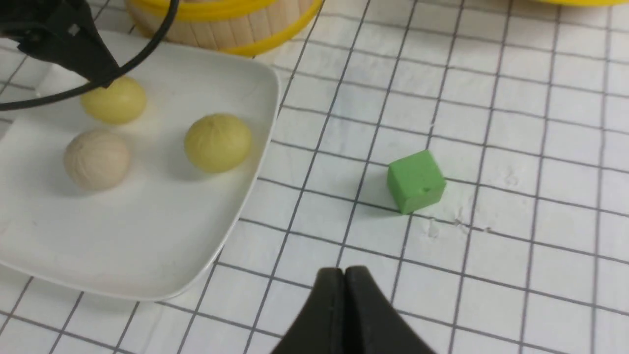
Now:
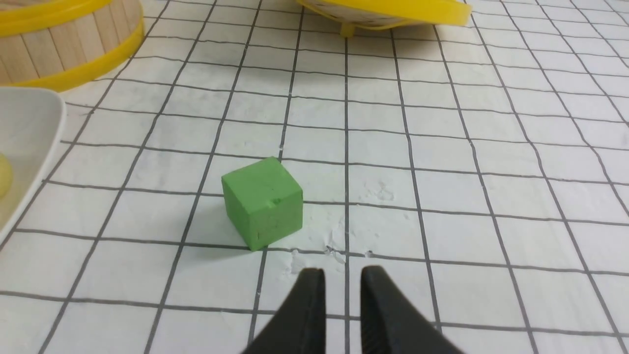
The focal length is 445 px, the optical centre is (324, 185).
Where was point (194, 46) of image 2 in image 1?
[369, 1]
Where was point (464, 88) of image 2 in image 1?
[617, 68]
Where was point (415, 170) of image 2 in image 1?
[544, 158]
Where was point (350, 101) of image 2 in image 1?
[501, 76]
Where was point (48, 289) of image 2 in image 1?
[276, 222]
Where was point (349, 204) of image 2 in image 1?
[479, 185]
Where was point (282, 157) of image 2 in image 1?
[432, 134]
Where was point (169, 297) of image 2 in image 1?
[347, 239]
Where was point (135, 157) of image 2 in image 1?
[324, 123]
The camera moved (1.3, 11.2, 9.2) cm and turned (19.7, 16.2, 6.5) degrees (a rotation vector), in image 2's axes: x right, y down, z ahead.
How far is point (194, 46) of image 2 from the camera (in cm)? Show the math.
In image 1: (369, 1)
Lens distortion: small
With the camera's turn undone = (369, 1) rotated by (-19.7, -16.2, -6.5) degrees = (231, 166)
Shift in y = 166 - 46 = 120 px
Pixels from centre = 166 - 185 = -19 px
Depth = (focal length × move down - pixels from centre × move ahead) / shift = (445 × 11.2 - (-19) × 9.2) / 120 = (4984 - (-174.8)) / 120 = 5158.8 / 120 = 43.0 cm
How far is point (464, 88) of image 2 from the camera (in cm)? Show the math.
In image 1: (617, 68)
Lens distortion: small
With the camera's turn undone = (617, 68) rotated by (-19.7, -16.2, -6.5) degrees = (450, 208)
Shift in y = 208 - 88 = 120 px
Pixels from centre = 208 - 185 = 23 px
Depth = (focal length × move down - pixels from centre × move ahead) / shift = (445 × 11.2 - 23 × 9.2) / 120 = (4984 - 211.6) / 120 = 4772.4 / 120 = 39.8 cm
